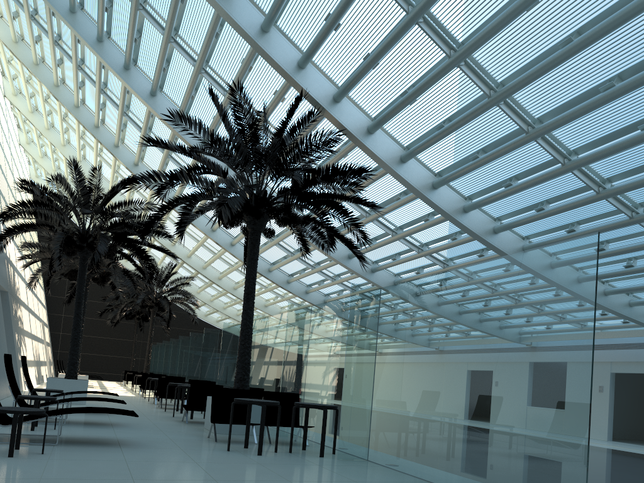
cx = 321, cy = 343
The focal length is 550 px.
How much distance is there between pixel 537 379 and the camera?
5.33 meters

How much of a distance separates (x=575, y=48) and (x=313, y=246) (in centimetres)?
1096

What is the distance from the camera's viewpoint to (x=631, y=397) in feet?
65.7

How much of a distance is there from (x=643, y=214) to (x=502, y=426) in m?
7.13

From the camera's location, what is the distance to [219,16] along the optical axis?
11.3 m

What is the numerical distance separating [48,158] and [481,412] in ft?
108

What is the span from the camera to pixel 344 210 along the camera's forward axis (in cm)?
1167

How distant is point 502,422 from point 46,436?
20.6 ft

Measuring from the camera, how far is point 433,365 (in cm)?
696

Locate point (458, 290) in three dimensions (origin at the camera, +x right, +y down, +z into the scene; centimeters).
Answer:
(166, -65, 664)

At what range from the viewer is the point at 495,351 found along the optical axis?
5.93 m

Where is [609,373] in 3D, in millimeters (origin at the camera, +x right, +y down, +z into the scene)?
(9542, 988, 18223)

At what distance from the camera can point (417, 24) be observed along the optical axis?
8.83 m

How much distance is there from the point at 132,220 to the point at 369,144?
639 centimetres

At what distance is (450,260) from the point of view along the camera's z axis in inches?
639

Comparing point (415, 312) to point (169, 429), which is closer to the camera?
point (415, 312)

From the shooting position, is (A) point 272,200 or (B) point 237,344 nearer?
(A) point 272,200

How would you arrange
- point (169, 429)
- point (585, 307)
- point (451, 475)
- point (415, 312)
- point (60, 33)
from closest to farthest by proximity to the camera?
point (585, 307) → point (451, 475) → point (415, 312) → point (169, 429) → point (60, 33)

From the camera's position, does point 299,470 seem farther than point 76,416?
No

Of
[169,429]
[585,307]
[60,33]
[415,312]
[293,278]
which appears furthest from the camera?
[293,278]

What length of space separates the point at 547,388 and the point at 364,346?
11.4 feet

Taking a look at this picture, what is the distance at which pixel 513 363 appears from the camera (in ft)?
18.6

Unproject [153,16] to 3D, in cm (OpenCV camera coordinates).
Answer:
(-402, -780, 1305)
